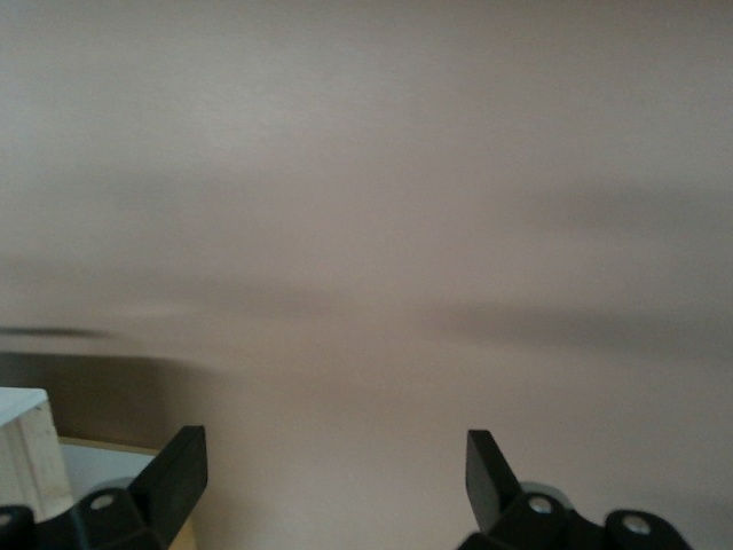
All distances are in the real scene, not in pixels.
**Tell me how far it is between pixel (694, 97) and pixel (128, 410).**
Around 58.3 centimetres.

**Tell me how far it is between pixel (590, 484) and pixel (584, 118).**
Around 31.3 centimetres.

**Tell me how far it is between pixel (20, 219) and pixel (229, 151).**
Around 24.5 centimetres.

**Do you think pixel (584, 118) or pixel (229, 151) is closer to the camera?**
Pixel (584, 118).

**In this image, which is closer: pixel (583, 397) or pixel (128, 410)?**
Pixel (583, 397).

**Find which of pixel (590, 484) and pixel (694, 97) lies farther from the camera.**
Pixel (590, 484).

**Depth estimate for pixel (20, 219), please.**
Around 43.9 centimetres.

